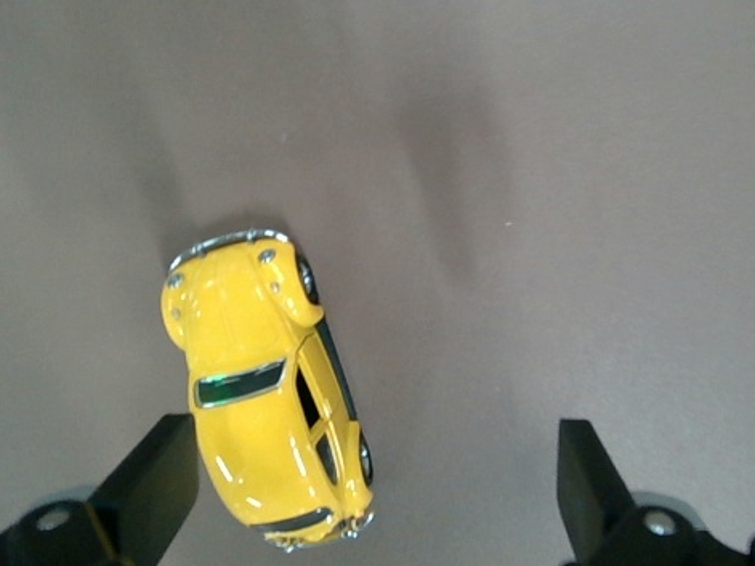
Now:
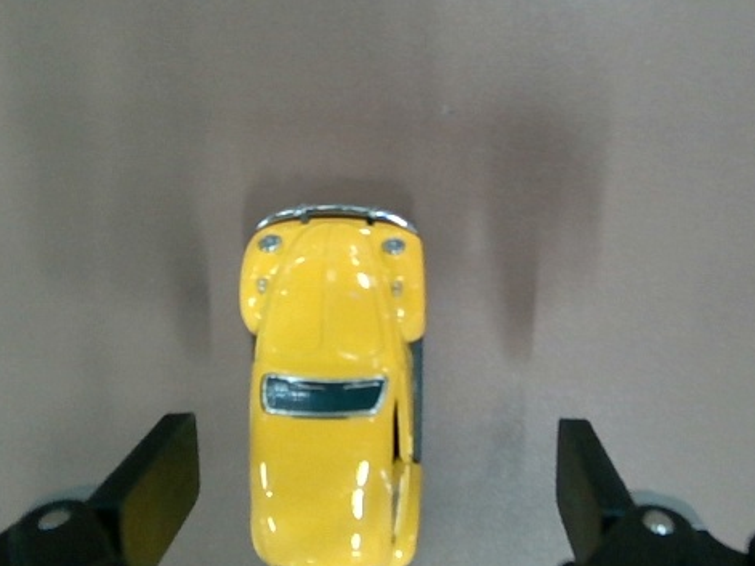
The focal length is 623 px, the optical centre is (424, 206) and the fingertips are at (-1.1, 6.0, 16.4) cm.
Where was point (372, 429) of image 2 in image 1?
[281, 399]
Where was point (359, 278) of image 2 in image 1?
[245, 288]
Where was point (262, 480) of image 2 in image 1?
[212, 458]
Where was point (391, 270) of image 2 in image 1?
[269, 275]
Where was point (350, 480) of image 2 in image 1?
[275, 442]
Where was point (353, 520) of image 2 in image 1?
[290, 473]
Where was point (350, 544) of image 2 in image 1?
[297, 492]
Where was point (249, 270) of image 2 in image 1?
[166, 304]
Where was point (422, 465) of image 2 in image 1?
[358, 419]
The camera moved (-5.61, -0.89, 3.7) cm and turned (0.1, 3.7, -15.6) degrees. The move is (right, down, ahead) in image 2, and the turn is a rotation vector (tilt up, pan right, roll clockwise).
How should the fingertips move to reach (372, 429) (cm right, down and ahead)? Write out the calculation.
Match in image 1: (281, 399)
Lens distortion: small
With the camera's turn undone = (281, 399) rotated by (-0.1, -3.7, 15.6) degrees = (190, 352)
Parallax in x = 190 - 372 = -182 px
Pixels from centre = 190 - 424 = -234 px
Depth = (focal length * move right - pixels from centre * move ahead) / parallax = (623 * (-5.61) - (-234) * 3.7) / (-182) = (-3495.03 - (-865.8)) / (-182) = -2629.23 / (-182) = 14.4 cm
Right of the camera = (x - centre x) * depth / focal length = (372 - 424) * 14.4 / 623 = -1.2 cm
Down from the camera = (y - centre y) * depth / focal length = (429 - 206) * 14.4 / 623 = 5.2 cm
Offset = (right, down, depth) - fingertips = (-1.2, 5.2, 14.4) - (-1.1, 6.0, 16.4) = (-0.1, -0.8, -2.0) cm
Is that point where the fingertips would close? yes
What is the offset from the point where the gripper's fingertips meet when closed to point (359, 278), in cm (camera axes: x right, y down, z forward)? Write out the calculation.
Match in image 1: (245, 288)
Lens distortion: small
With the camera's turn undone = (245, 288) rotated by (-0.1, -3.7, 15.6) degrees = (185, 233)
Parallax in x = 185 - 359 = -174 px
Pixels from centre = 185 - 424 = -239 px
Depth = (focal length * move right - pixels from centre * move ahead) / parallax = (623 * (-5.61) - (-239) * 3.7) / (-174) = (-3495.03 - (-884.3)) / (-174) = -2610.73 / (-174) = 15.0 cm
Right of the camera = (x - centre x) * depth / focal length = (359 - 424) * 15.0 / 623 = -1.6 cm
Down from the camera = (y - centre y) * depth / focal length = (278 - 206) * 15.0 / 623 = 1.7 cm
Offset = (right, down, depth) - fingertips = (-1.6, 1.7, 15.0) - (-1.1, 6.0, 16.4) = (-0.5, -4.3, -1.4) cm
Is that point where the fingertips would close? no
